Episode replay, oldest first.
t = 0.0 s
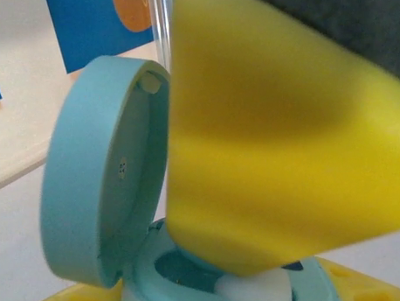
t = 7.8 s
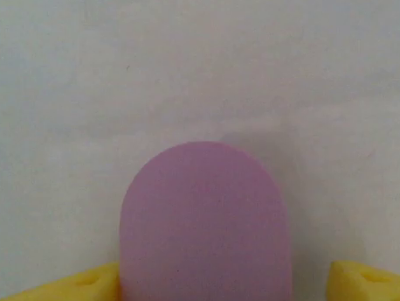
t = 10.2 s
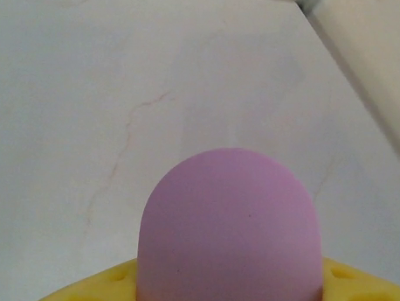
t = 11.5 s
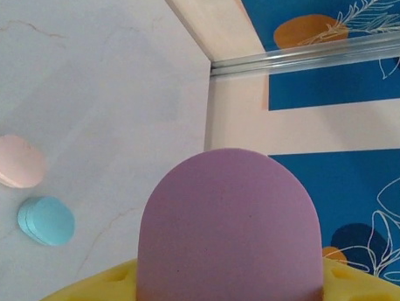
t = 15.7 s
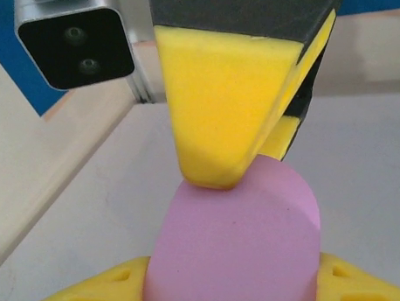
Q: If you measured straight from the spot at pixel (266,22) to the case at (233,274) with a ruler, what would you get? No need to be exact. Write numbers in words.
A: six centimetres
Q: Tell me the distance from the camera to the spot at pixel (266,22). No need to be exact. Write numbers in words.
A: eight centimetres
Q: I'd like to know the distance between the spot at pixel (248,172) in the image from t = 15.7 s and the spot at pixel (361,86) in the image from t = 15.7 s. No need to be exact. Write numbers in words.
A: sixty-nine centimetres
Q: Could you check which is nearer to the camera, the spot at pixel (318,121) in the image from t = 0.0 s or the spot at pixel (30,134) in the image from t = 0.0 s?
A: the spot at pixel (318,121) in the image from t = 0.0 s
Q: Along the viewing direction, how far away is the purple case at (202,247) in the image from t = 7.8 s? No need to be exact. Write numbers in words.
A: seven centimetres
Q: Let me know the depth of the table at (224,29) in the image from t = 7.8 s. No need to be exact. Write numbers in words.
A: ten centimetres
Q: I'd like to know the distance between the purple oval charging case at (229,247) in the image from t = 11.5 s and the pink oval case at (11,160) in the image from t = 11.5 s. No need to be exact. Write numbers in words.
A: thirty-one centimetres
